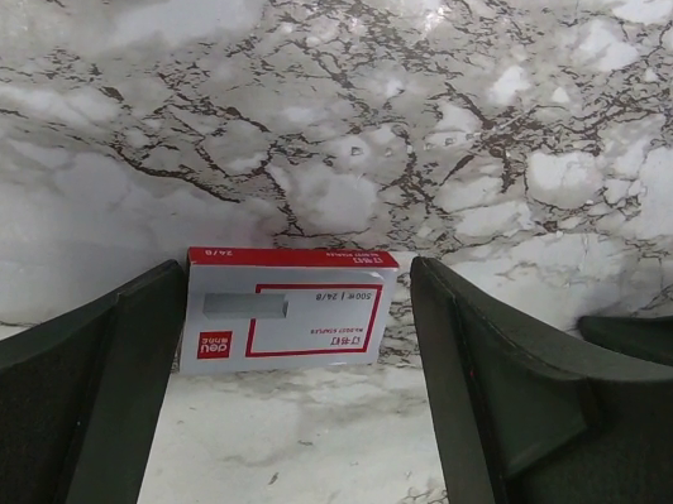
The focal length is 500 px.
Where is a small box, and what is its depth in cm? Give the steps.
Pixel: (267, 308)
Opposite edges: (187, 310), (387, 310)
Apparent size = 387 − 187 = 200 px
Actual size ≈ 6.6 cm
Depth = focal length × actual size / apparent size = 500 × 6.6 / 200 = 16.5 cm
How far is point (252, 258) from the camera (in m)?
0.152
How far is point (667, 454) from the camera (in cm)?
4.7
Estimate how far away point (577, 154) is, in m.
0.187
